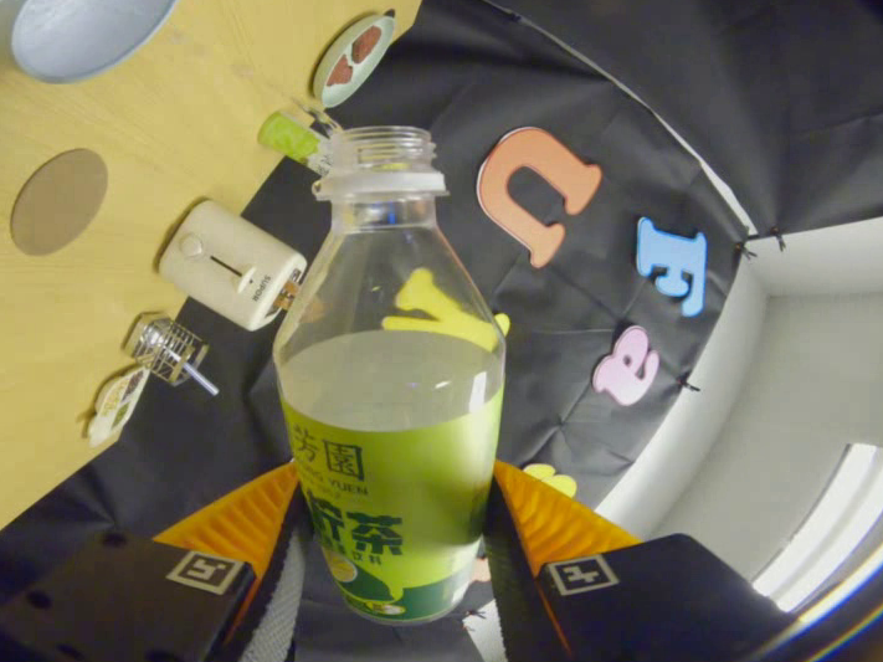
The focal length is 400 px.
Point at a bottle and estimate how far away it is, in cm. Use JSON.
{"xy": [389, 338], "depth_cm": 9.3}
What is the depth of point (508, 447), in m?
0.952
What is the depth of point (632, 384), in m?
1.002
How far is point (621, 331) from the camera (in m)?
0.967
